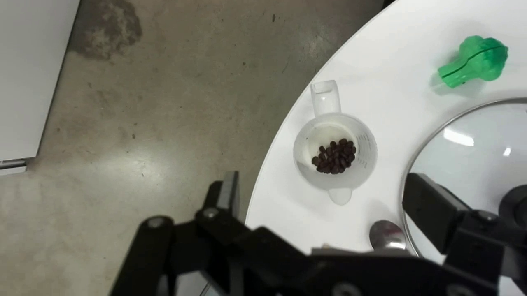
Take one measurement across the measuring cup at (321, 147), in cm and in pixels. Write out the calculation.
True size ≈ 9.8 cm
Edges: (296, 166), (360, 121)
Size in the image = √((360 − 296)² + (166 − 121)²) = 78 px
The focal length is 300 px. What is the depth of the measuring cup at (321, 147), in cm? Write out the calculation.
Distance from the camera = focal length × true size / size in the image = 300 × 9.8 / 78 = 37.7 cm
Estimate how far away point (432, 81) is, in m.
0.364
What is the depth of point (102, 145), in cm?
127.3
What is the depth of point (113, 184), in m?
1.277
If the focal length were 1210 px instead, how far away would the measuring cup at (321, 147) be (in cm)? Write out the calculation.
Distance from the camera = focal length × true size / size in the image = 1210 × 9.8 / 78 = 152.0 cm
